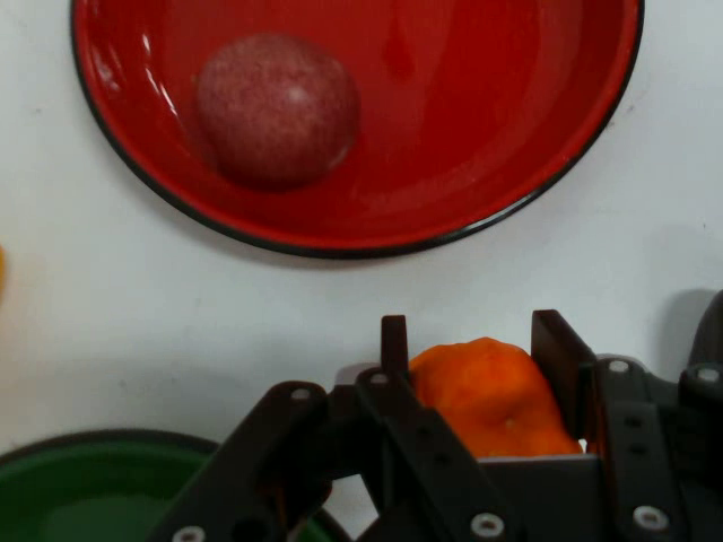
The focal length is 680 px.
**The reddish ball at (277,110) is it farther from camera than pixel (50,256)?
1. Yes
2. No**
2. No

